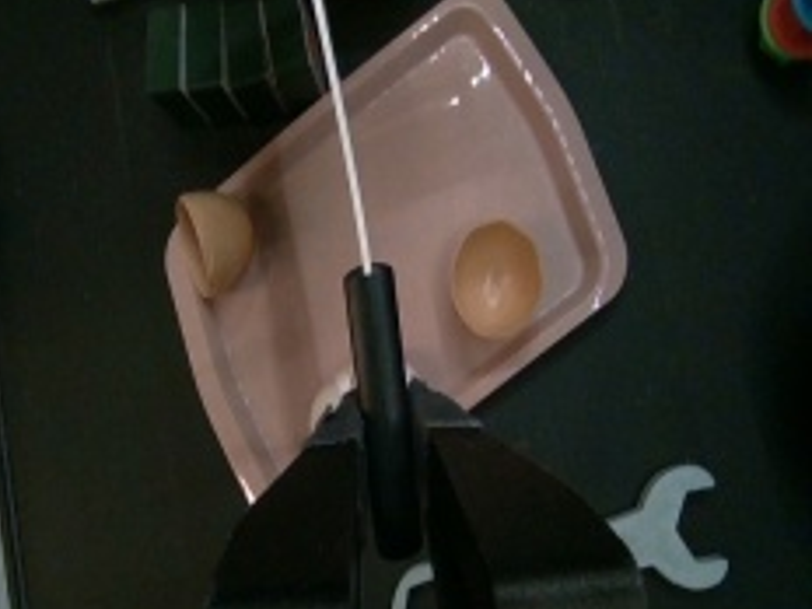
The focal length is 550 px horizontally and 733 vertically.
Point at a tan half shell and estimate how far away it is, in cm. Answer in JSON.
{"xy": [211, 239], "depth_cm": 27.5}
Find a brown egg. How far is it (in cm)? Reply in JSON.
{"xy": [498, 274], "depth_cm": 25.8}
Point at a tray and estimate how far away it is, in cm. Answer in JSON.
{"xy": [547, 131], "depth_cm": 28.1}
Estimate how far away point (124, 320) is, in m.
0.317
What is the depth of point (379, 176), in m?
0.299
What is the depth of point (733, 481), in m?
0.260
